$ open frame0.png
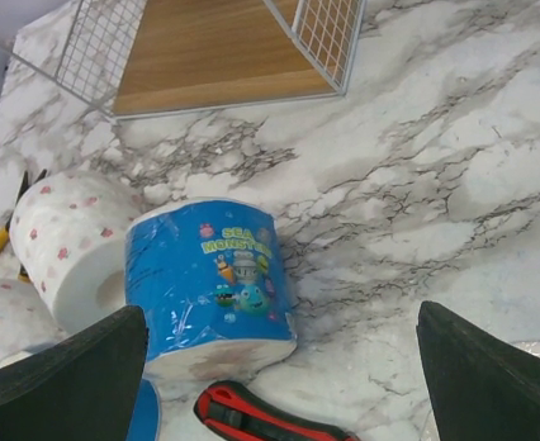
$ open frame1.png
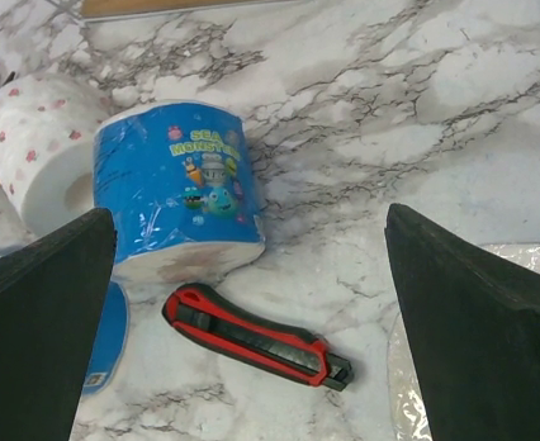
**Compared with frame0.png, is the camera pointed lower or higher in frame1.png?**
lower

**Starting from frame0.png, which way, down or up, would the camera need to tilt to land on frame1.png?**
down

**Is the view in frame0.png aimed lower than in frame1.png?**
no

